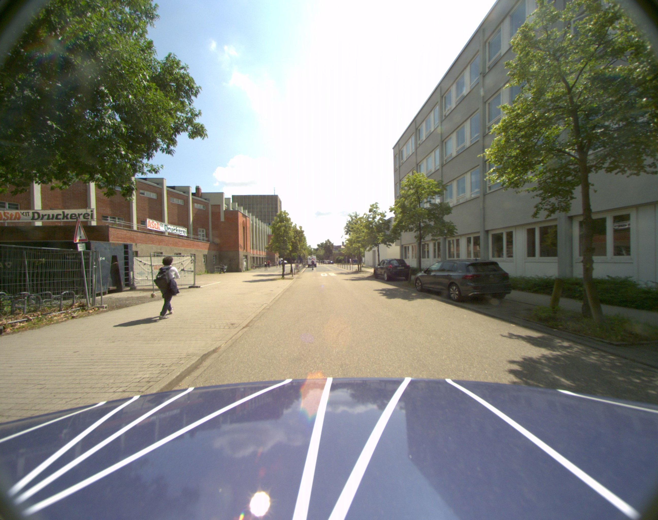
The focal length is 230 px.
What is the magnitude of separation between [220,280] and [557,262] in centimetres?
2205

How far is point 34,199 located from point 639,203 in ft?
114

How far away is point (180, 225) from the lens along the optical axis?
1146 inches

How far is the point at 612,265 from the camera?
8394 mm

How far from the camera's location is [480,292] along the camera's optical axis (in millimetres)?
7293

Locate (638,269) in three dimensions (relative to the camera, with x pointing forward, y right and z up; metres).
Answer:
(7.72, 10.30, -0.23)

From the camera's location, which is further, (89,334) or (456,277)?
(456,277)

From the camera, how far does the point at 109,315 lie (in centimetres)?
745

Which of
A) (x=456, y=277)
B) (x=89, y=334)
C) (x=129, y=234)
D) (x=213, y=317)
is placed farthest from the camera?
(x=129, y=234)

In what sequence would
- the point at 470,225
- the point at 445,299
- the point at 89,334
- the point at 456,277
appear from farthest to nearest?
1. the point at 470,225
2. the point at 445,299
3. the point at 456,277
4. the point at 89,334

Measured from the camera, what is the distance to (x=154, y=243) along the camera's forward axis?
19833mm

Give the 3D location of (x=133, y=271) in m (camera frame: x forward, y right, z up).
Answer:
(13.57, -11.55, -0.54)

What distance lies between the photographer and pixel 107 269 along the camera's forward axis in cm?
1152

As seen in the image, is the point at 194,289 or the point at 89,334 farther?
the point at 194,289

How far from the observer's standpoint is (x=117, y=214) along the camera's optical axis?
23.0m

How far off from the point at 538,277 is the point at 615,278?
2.90 m

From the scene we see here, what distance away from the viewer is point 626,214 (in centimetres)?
798

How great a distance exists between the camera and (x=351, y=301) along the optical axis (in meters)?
9.03

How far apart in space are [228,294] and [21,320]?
6599mm

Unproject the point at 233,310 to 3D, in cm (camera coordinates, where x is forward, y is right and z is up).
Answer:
(796, -332, -167)

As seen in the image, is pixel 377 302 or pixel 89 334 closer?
pixel 89 334

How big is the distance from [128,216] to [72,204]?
408 cm

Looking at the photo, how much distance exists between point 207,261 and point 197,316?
83.6 feet
